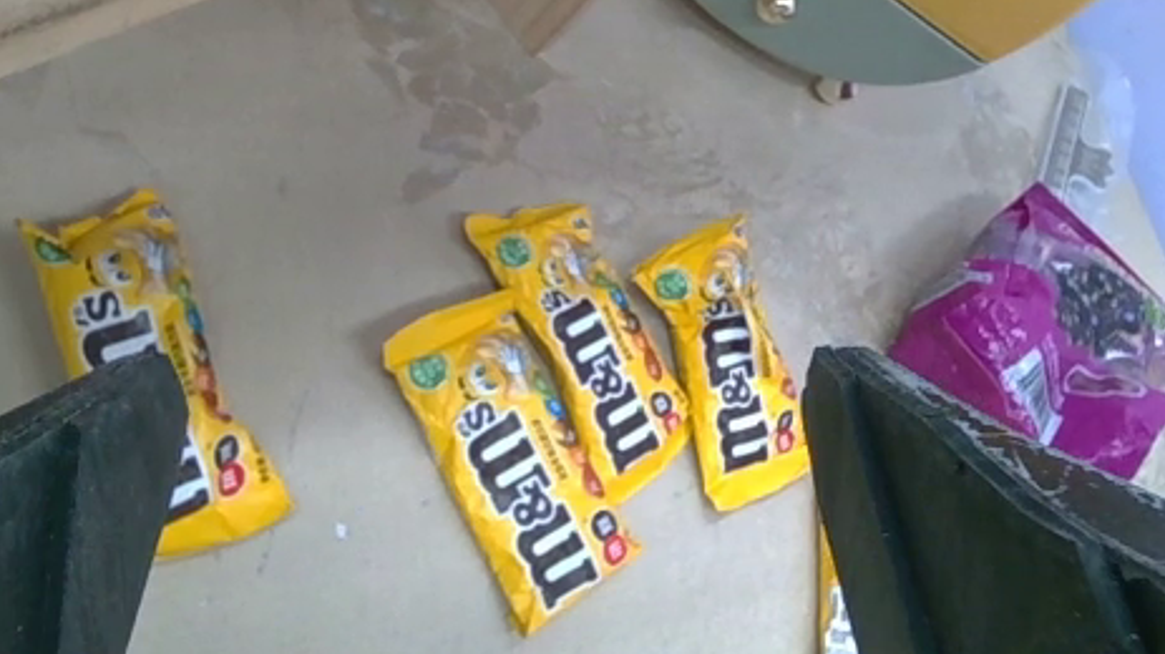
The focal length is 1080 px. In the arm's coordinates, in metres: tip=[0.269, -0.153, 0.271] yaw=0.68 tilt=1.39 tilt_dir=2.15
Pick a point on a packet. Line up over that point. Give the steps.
Packet: at (466, 360)
Going straight down, the gripper lands at: (136, 634)
Error right in the image ≈ 0.102 m
Error up in the image ≈ 0.105 m
Image right, in the arm's axes = (cos(yaw), sin(yaw)) = (cos(0.68), sin(0.68)) = (0.778, 0.629)
Image up, in the arm's axes = (-sin(yaw), cos(yaw)) = (-0.629, 0.778)
Move = error right × image right + error up × image up = 0.102 × (0.778, 0.629) + 0.105 × (-0.629, 0.778) = (0.013, 0.146) m
Target = tip + move = (0.269, -0.153) + (0.013, 0.146) = (0.282, -0.007) m
Distance to move = √(0.013² + 0.146²) = 0.147 m
Lined up to begin with (within 0.02 m)? 0.147 ≥ 0.02, so no
